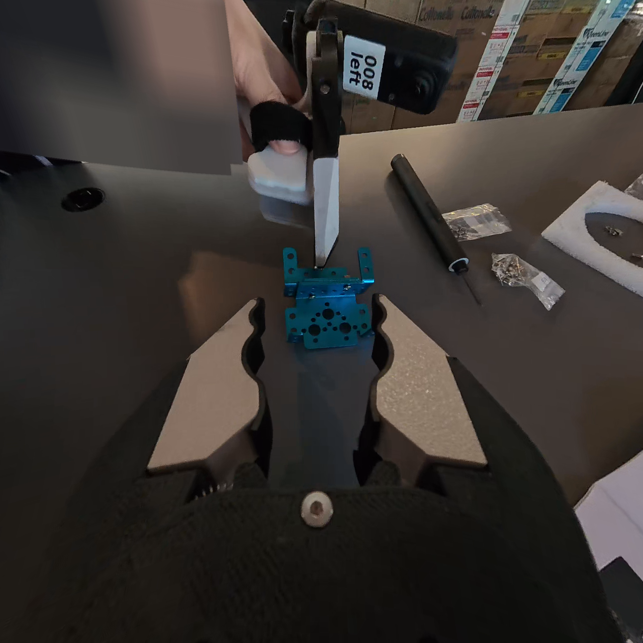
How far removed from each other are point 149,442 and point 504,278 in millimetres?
246

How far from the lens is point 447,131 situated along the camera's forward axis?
35.1 cm

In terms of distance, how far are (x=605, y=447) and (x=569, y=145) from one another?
0.388 m

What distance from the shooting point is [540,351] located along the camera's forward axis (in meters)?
0.187

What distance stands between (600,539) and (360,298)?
0.178m

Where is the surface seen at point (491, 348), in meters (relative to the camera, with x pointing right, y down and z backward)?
(0.118, 0.018, -0.187)

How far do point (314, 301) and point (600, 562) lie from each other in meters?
0.195

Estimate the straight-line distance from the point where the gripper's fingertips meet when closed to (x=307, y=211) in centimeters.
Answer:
8.5

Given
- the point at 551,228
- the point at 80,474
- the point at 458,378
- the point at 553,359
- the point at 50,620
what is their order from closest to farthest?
the point at 50,620, the point at 458,378, the point at 80,474, the point at 553,359, the point at 551,228

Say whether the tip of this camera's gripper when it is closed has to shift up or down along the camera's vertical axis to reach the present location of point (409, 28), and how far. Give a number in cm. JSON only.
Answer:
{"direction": "up", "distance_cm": 18.7}

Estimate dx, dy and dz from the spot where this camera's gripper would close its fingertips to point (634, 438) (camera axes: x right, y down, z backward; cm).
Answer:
(18.6, 8.2, -0.6)

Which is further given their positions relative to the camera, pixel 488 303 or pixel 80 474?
pixel 488 303

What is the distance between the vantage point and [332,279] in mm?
169

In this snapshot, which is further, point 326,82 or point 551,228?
point 551,228

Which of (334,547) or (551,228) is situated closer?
(334,547)

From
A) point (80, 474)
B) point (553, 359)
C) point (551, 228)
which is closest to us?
point (80, 474)

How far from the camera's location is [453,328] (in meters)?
0.194

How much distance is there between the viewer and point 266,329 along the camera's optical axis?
0.186 m

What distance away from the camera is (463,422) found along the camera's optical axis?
0.231ft

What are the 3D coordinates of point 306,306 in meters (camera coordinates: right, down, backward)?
(-0.010, -0.010, -0.184)

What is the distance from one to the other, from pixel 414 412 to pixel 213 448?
52 mm

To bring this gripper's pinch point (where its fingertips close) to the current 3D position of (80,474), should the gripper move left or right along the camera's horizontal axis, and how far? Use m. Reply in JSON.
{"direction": "left", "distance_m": 0.121}

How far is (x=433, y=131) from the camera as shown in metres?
0.349

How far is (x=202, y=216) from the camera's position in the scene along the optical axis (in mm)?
243

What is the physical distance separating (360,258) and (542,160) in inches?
12.60

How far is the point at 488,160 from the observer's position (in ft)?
1.040

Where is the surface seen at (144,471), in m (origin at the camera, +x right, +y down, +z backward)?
(-0.039, 0.033, -0.060)
